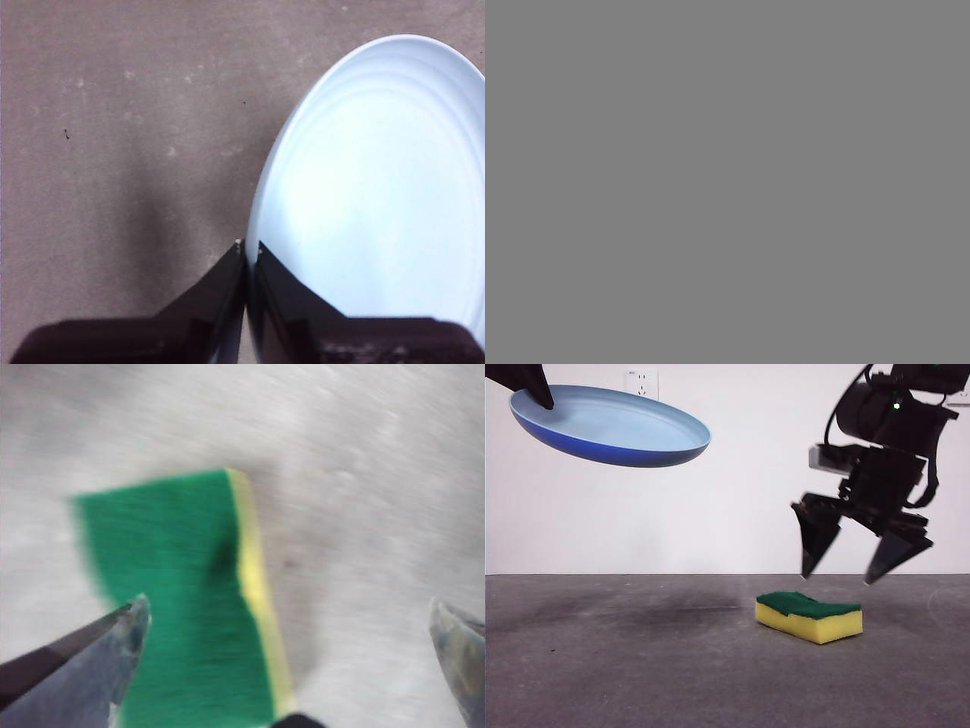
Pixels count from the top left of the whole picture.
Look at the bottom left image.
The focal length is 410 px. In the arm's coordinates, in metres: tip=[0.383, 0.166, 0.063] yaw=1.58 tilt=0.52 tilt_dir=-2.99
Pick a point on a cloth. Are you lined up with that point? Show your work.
Cloth: at (184, 604)
Where the gripper would land: (297, 604)
Offset right in the picture ≈ -0.047 m
Offset up in the picture ≈ -0.001 m
Picture right, in the arm's axes = (cos(yaw), sin(yaw)) = (cos(1.58), sin(1.58)) = (-0.009, 1.000)
Picture up, in the arm's axes = (-sin(yaw), cos(yaw)) = (-1.000, -0.009)
Move = offset right × picture right + offset up × picture up = -0.047 × (-0.009, 1.000) + (-0.001) × (-1.000, -0.009) = (0.001, -0.047) m
Goal = tip + move = (0.383, 0.166) + (0.001, -0.047) = (0.384, 0.119) m
Length of the move = √(0.001² + (-0.047)²) = 0.047 m
Lined up (within 0.02 m)? 0.047 ≥ 0.02, so no
